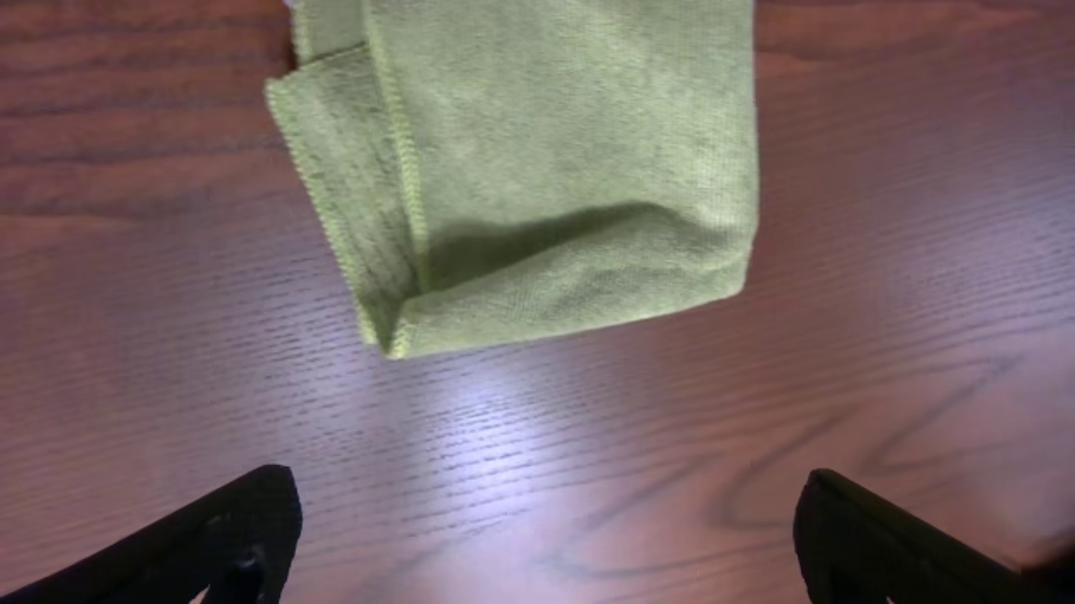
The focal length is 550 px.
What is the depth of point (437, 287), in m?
0.20
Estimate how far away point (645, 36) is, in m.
0.18
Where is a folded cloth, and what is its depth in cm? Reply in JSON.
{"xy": [538, 151], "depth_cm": 19.0}
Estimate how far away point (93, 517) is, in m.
0.23
